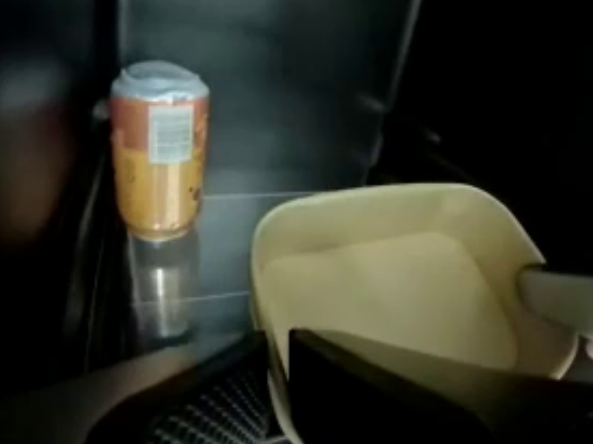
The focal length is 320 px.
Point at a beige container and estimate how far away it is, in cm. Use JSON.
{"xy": [417, 266], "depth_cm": 16.4}
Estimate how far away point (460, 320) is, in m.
0.15
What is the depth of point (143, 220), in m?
0.22
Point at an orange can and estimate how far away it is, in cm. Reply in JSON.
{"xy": [158, 98], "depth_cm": 18.4}
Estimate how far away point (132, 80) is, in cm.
18.8
